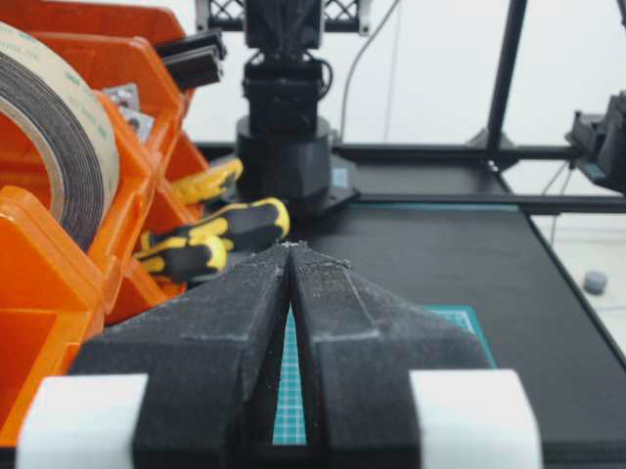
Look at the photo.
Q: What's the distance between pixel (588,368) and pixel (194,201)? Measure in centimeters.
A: It's about 36.9 cm.
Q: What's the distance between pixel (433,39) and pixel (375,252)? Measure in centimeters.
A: It's about 120.7 cm.
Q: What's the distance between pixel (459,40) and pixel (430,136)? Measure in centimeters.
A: It's about 28.8 cm.
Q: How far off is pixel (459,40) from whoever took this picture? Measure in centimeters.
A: The depth is 173.1 cm.
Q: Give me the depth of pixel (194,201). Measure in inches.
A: 18.5 in or so.
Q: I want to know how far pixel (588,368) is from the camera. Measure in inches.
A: Approximately 21.4 in.
